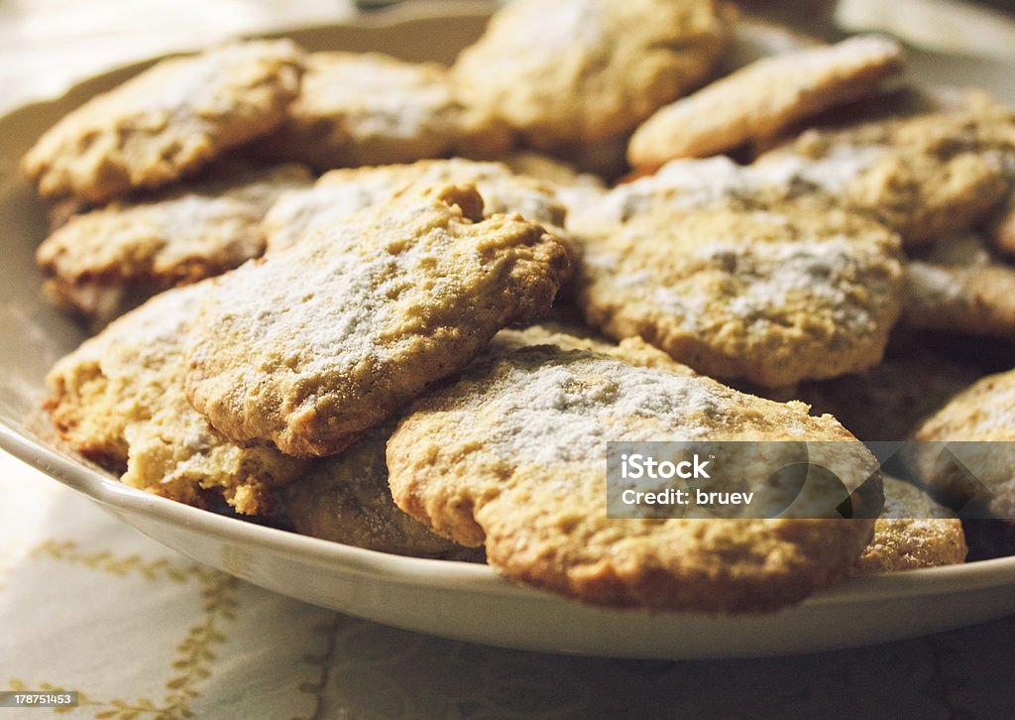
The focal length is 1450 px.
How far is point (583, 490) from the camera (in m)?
0.24
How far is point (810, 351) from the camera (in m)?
0.29
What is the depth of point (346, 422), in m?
0.26
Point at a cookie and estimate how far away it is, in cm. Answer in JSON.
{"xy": [554, 483], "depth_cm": 24.0}
